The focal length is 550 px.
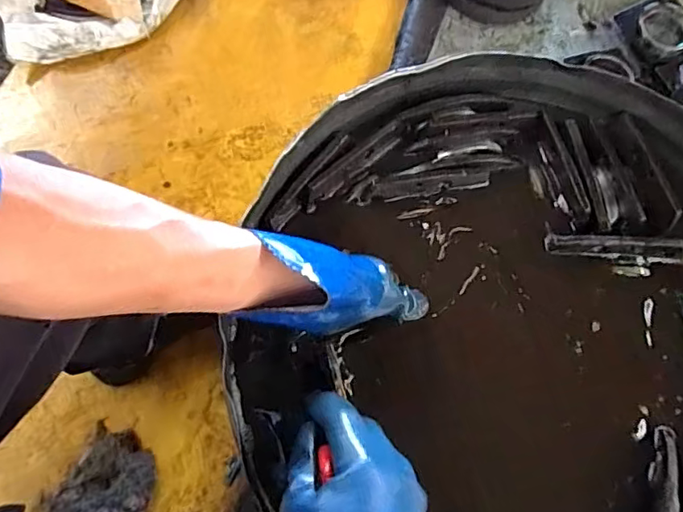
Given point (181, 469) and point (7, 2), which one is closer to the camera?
point (181, 469)

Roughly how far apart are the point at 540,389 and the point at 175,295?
1.133 feet

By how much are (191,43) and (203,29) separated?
0.043m

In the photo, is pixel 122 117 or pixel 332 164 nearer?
pixel 332 164

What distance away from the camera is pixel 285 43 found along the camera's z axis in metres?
1.126

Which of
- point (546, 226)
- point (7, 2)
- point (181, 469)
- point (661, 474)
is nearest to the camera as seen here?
point (661, 474)

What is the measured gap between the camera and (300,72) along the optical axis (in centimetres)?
108.2

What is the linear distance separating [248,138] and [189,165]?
11.9cm

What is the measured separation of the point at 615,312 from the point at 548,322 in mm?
71

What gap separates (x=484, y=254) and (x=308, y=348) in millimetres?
211

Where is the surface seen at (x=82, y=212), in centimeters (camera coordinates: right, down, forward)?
(-15.8, -2.7, 34.3)

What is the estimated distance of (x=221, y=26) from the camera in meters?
1.125

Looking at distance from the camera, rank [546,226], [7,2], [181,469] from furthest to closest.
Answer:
[7,2]
[181,469]
[546,226]

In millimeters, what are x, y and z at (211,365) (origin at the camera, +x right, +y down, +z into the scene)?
(-202, 171, 874)

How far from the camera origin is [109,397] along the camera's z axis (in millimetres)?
862

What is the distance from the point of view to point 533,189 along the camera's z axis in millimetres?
594

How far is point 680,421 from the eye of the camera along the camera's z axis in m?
0.507

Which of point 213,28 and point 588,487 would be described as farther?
point 213,28

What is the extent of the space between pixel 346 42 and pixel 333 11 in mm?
99

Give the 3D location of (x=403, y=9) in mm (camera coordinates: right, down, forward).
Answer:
(132, -521, 1129)

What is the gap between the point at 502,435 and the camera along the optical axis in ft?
1.652

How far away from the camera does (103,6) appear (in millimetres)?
1100

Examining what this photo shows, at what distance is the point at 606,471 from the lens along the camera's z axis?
0.494 meters
